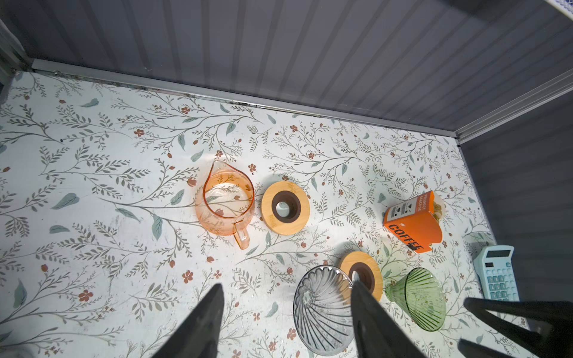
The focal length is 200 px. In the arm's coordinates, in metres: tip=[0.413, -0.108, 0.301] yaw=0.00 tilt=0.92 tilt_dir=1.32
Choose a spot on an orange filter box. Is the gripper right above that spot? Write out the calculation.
Orange filter box: pixel (412, 218)
Going straight down, the gripper lands at: (232, 279)
Offset right in the picture: about 0.346 m
Offset up in the picture: about 0.103 m
Picture right, in the arm's axes = (cos(yaw), sin(yaw)) = (cos(0.00), sin(0.00)) = (1.000, 0.000)
Picture up, in the arm's axes = (-sin(yaw), cos(yaw)) = (0.000, 1.000)
Move = offset right * picture right + offset up * picture up = 0.346 * (1.000, 0.000) + 0.103 * (0.000, 1.000) = (0.346, 0.103) m
Goal = tip + move = (0.413, -0.108) + (0.346, 0.103) = (0.759, -0.005) m
Length of the move = sqrt(0.346^2 + 0.103^2) = 0.361 m
Lined up (within 0.02 m)? 0.361 >= 0.02, so no
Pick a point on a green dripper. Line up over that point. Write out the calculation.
Green dripper: pixel (416, 294)
Going straight down, the gripper lands at: (232, 279)
Offset right in the picture: about 0.356 m
Offset up in the picture: about -0.030 m
Picture right, in the arm's axes = (cos(yaw), sin(yaw)) = (cos(0.00), sin(0.00)) = (1.000, 0.000)
Picture up, in the arm's axes = (-sin(yaw), cos(yaw)) = (0.000, 1.000)
Move = offset right * picture right + offset up * picture up = 0.356 * (1.000, 0.000) + (-0.030) * (0.000, 1.000) = (0.356, -0.030) m
Goal = tip + move = (0.413, -0.108) + (0.356, -0.030) = (0.769, -0.138) m
Length of the move = sqrt(0.356^2 + (-0.030)^2) = 0.357 m
Lined up before the move (within 0.02 m)? 0.357 >= 0.02, so no
